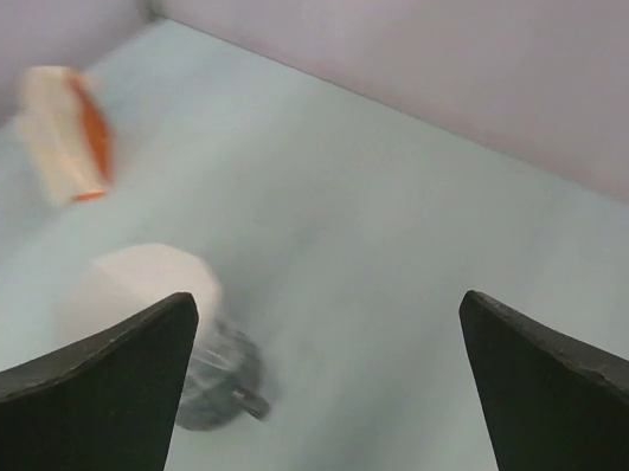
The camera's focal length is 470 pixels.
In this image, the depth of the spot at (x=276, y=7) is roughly 28.2 in.
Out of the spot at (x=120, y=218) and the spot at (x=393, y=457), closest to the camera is the spot at (x=393, y=457).
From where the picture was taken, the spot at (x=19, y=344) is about 21.2 in away.
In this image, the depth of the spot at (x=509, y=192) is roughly 23.3 in.
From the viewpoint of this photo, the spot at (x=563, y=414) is 3.2 in away.
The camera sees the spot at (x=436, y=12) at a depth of 22.1 in.
